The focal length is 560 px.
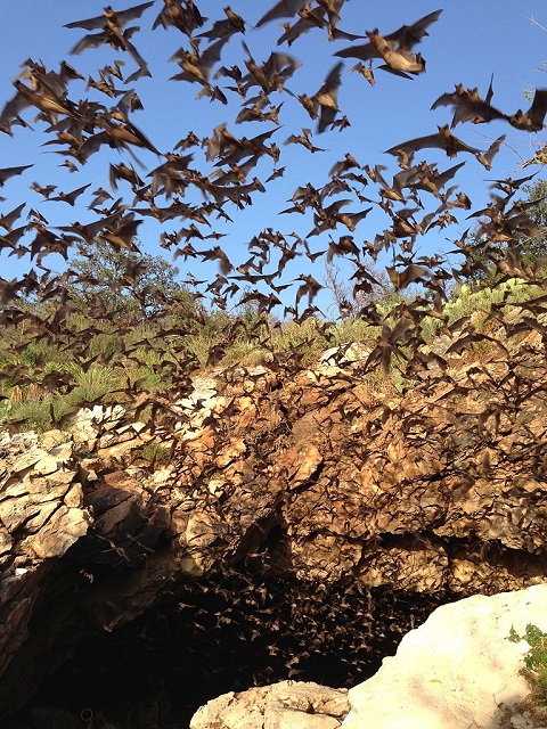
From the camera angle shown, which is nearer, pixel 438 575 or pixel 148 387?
pixel 438 575

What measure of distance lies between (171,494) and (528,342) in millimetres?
4797

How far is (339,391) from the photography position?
24.4 feet

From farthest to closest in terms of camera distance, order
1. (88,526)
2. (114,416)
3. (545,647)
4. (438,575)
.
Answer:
(114,416) > (438,575) > (88,526) > (545,647)

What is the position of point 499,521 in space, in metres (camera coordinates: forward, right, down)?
(6.19, 2.51, 1.74)

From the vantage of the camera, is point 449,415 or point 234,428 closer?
point 449,415

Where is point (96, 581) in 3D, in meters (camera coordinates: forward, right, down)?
(6.44, -2.05, 2.51)

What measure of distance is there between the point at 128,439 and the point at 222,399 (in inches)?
56.0

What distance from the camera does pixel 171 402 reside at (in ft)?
24.0

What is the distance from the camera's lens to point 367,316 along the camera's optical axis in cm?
532

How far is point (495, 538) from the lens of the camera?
6.22 metres

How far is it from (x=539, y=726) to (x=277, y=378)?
549cm

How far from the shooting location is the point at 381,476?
661cm

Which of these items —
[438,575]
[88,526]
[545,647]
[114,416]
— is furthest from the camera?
[114,416]

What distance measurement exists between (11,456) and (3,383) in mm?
3611

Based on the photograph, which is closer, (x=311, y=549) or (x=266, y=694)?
(x=266, y=694)

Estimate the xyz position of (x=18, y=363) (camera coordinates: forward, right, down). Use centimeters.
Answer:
(1073, -490, -1)

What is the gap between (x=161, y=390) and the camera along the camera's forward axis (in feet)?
29.5

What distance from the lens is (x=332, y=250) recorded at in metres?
5.25

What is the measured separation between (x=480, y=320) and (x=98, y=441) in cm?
585

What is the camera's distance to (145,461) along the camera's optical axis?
23.8ft

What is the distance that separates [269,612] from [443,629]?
11.2ft

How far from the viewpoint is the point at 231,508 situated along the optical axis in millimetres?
6488
